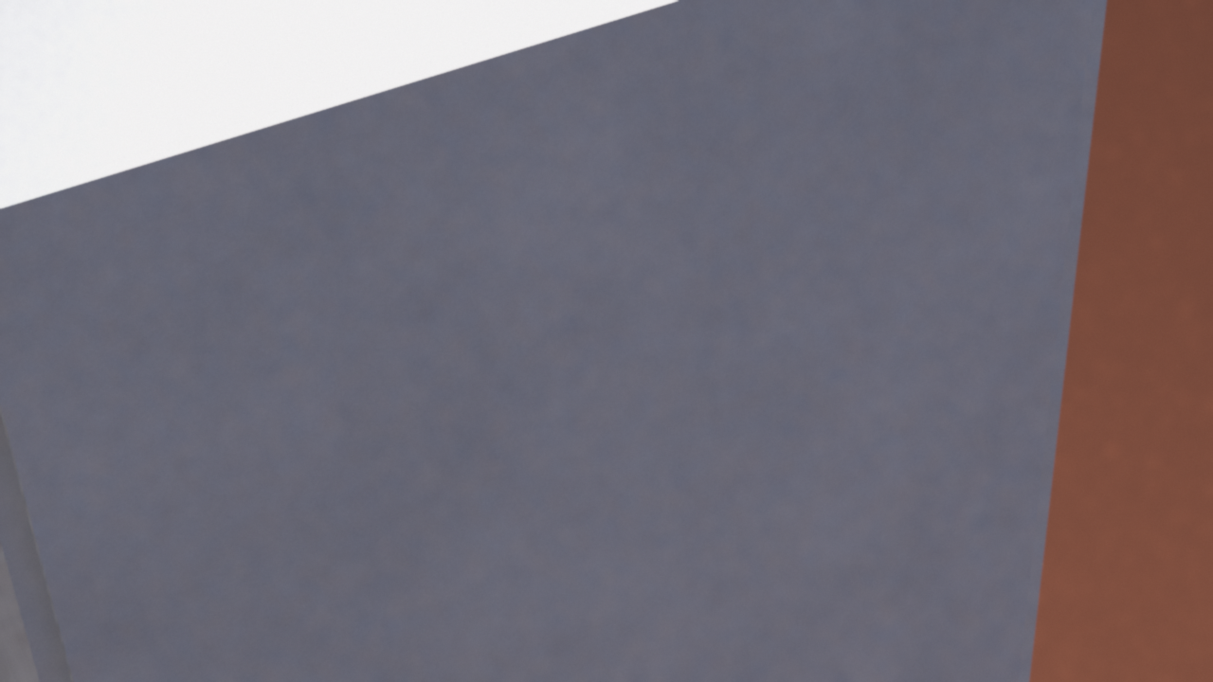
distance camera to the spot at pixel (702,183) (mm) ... 539
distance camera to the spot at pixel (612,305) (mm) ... 549
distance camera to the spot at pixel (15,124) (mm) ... 481
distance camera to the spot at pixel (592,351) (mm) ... 554
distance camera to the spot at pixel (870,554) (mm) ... 645
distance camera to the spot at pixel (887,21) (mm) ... 536
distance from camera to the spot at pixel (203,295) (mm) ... 494
